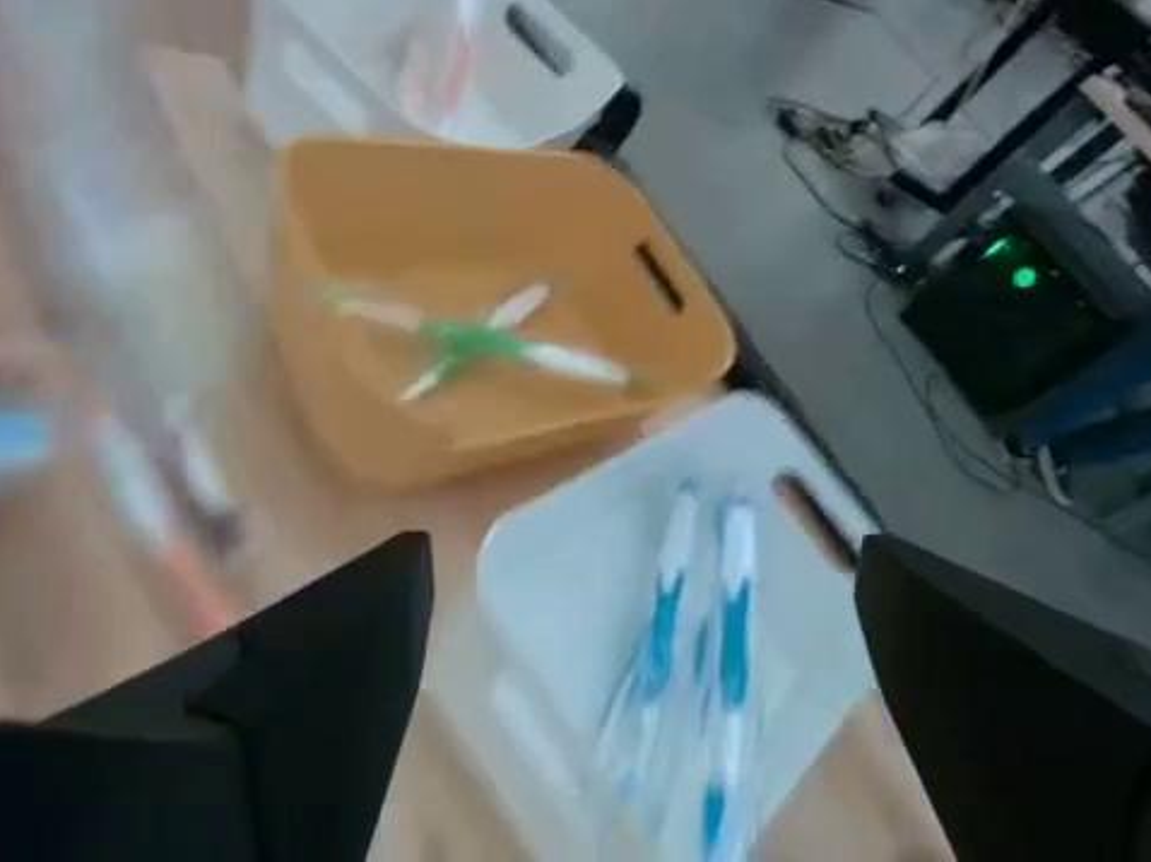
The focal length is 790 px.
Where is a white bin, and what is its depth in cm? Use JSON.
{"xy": [328, 39], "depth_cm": 36.4}
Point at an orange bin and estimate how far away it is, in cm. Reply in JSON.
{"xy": [432, 225], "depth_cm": 39.6}
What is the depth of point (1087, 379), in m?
2.413
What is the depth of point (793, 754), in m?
0.311
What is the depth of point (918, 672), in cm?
9.0
